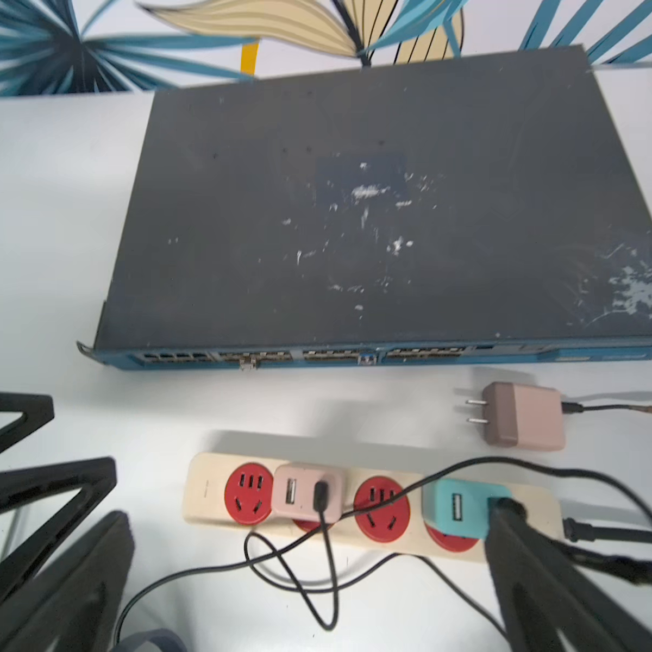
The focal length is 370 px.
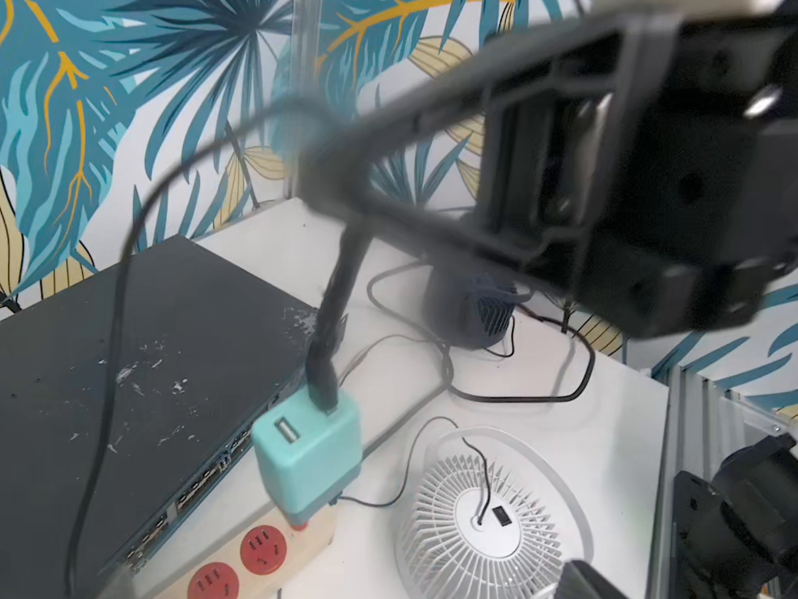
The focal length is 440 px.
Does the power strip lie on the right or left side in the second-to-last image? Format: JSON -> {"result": "left"}
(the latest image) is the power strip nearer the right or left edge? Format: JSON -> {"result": "left"}
